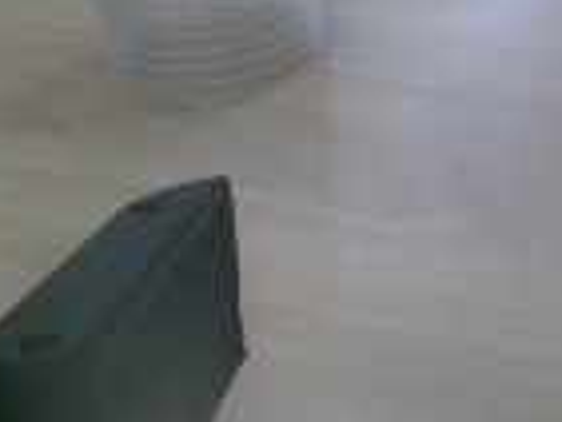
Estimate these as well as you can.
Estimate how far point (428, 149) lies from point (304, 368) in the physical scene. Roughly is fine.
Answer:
78 millimeters
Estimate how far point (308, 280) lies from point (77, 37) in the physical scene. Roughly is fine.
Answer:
165 millimeters
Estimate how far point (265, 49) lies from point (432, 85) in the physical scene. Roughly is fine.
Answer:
51 millimeters
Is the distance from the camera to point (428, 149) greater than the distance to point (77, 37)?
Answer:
no
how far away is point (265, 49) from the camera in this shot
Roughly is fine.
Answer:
264 millimeters
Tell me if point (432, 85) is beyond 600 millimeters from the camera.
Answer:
no
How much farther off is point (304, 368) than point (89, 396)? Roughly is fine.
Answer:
107 millimeters
